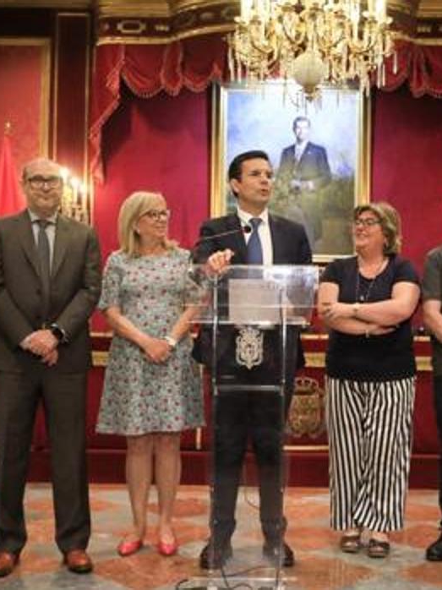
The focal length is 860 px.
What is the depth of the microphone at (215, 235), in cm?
325.0
